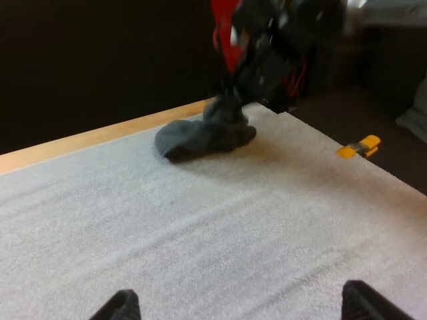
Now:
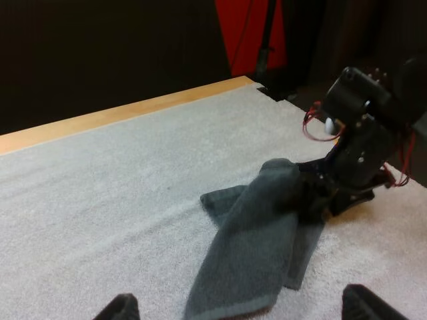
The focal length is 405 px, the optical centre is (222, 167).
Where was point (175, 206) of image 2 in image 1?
[179, 220]
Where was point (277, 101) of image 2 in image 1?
[277, 113]
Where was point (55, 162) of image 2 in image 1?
[59, 179]
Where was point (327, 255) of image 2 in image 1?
[331, 267]
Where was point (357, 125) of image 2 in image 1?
moved
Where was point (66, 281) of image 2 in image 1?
[71, 299]
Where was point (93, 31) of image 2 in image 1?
[95, 49]
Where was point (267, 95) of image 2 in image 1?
[268, 107]
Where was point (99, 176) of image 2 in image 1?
[102, 192]
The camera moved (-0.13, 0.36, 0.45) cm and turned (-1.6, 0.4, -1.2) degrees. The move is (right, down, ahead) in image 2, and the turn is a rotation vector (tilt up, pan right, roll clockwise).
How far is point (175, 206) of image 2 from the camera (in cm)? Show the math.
Same point in image 1: (179, 220)
Lens distortion: small
With the camera's turn undone = (179, 220) rotated by (1.6, -0.4, 1.2) degrees = (175, 208)
Parallax in y = 208 - 206 = 2 px, too small to triangulate
Depth ≈ 58.0 cm
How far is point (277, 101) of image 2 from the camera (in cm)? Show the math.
Same point in image 1: (277, 113)
Lens distortion: small
With the camera's turn undone = (277, 113) rotated by (1.6, -0.4, 1.2) degrees = (276, 103)
Parallax in y = 103 - 101 = 2 px, too small to triangulate
Depth ≈ 90.0 cm
